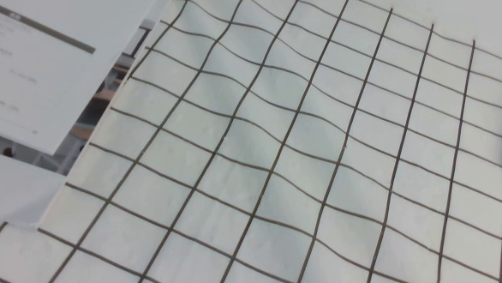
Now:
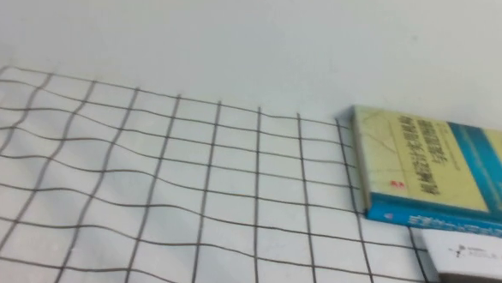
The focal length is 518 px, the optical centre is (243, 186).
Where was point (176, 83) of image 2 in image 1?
out of view
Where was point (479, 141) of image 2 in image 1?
out of view
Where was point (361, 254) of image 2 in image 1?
[501, 216]
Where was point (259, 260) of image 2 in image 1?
[393, 194]
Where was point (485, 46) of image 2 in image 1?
out of view
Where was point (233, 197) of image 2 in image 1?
[382, 122]
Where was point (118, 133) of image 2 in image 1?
[282, 26]
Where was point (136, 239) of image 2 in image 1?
[281, 143]
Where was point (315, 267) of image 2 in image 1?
[448, 217]
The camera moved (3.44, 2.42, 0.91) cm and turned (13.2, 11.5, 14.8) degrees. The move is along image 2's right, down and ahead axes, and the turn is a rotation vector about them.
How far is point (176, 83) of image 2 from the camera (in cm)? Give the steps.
In image 1: out of view, so can't triangulate
Estimated depth ≈ 59.9 cm
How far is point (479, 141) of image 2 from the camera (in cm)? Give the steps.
In image 1: out of view, so can't triangulate
Estimated depth ≈ 60.3 cm
